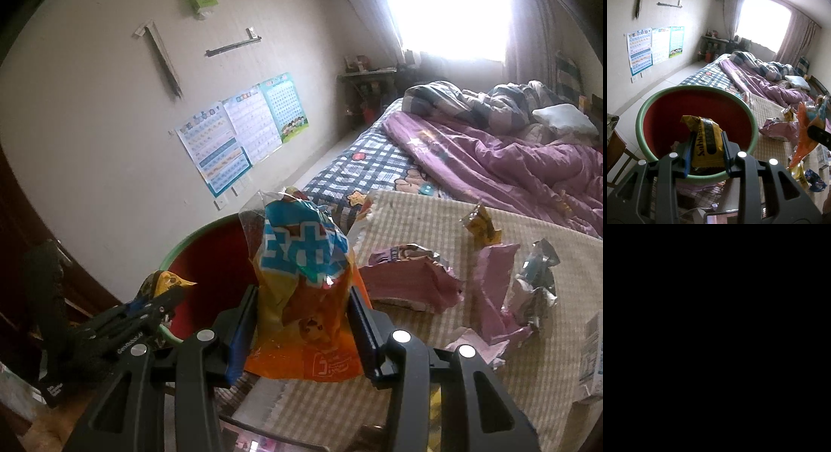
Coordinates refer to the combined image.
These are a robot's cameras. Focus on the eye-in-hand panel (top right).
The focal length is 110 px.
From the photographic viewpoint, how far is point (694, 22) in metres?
1.517

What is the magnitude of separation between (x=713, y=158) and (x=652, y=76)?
1680 mm

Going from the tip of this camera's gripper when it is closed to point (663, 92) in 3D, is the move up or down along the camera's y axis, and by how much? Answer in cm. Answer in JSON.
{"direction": "up", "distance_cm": 7.5}

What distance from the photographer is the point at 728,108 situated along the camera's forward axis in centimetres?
27.9

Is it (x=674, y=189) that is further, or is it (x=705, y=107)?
(x=705, y=107)

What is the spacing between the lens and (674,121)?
284 millimetres

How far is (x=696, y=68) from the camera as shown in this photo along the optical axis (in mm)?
2193

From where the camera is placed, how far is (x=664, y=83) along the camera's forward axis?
1.571m

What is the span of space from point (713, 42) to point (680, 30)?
1.203 metres

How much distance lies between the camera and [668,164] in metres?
0.062

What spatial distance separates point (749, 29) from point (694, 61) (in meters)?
1.684

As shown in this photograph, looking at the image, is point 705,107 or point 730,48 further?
point 730,48

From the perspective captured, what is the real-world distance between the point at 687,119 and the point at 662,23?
1.614 meters

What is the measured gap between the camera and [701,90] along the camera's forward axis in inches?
10.95

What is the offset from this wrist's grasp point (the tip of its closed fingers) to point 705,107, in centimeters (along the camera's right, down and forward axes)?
(-2.5, -4.3, 16.8)

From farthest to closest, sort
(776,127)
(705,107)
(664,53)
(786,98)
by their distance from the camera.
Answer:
(664,53), (786,98), (705,107), (776,127)

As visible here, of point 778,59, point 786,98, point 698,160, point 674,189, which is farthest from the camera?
point 778,59

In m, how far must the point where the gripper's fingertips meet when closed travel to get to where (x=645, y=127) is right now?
0.124

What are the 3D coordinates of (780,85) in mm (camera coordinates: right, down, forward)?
(922, -380, 1352)

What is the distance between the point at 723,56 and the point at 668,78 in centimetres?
113.8

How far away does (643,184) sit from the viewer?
4.3 cm

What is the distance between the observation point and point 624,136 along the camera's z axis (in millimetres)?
796

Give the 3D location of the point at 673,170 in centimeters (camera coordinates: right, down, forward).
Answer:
(-3.1, 4.2, 6.2)

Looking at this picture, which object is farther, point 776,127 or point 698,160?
point 776,127

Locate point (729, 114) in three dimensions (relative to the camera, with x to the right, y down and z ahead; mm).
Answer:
(28, 7, 279)

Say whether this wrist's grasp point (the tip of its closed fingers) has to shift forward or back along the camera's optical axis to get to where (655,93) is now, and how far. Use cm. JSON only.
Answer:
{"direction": "forward", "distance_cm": 7.0}
